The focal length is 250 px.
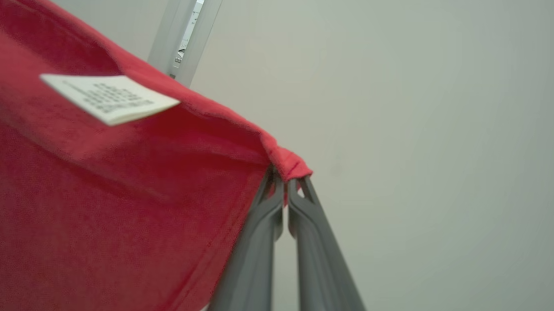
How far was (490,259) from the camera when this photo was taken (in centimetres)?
46.3

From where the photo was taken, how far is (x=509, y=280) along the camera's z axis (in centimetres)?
46.6

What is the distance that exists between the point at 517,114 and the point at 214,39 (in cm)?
57.1

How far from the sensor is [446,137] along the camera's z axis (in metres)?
0.443

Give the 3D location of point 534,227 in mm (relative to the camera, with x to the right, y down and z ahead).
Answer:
(499, 141, 457)

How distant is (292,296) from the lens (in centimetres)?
46.6

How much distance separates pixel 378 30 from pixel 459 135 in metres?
0.243

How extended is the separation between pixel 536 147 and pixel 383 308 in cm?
42.0

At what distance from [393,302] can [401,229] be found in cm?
14.4

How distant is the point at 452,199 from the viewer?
1.487 feet

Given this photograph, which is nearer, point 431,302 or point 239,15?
point 239,15

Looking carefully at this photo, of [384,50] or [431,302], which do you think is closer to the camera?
[384,50]

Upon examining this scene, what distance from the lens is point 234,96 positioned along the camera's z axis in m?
0.438

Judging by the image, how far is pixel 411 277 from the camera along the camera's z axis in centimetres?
46.6

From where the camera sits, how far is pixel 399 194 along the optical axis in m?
0.452

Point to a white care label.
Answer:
(107, 98)

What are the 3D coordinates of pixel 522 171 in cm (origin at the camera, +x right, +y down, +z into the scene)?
(46.4, 3.1, 44.7)
